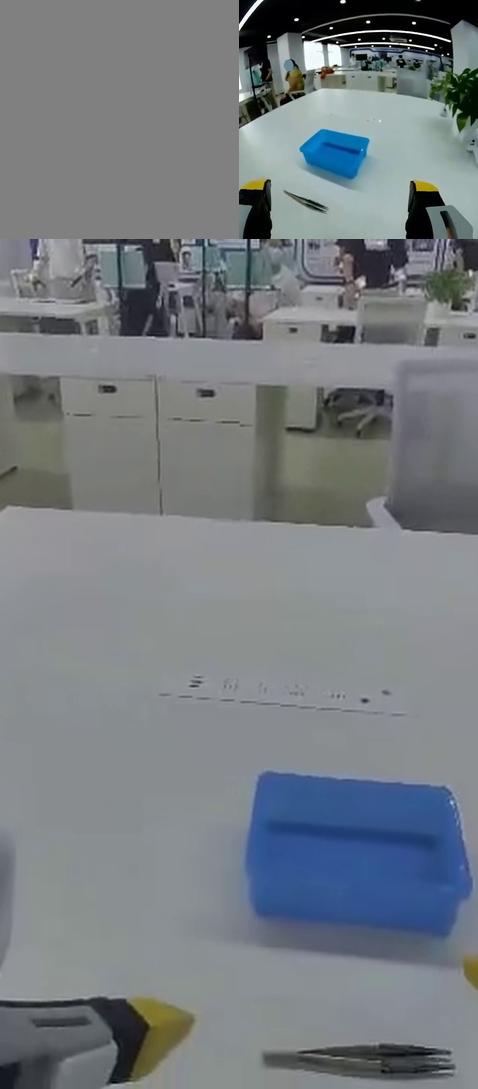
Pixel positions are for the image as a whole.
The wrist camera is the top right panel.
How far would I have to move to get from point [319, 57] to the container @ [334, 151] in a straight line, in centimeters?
605.6cm
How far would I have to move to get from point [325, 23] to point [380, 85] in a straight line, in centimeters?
294.5cm
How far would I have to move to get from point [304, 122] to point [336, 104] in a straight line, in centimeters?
27.8cm
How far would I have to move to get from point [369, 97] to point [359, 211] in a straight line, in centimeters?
79.9cm
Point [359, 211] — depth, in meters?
0.196m
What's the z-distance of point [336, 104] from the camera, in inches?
30.0in
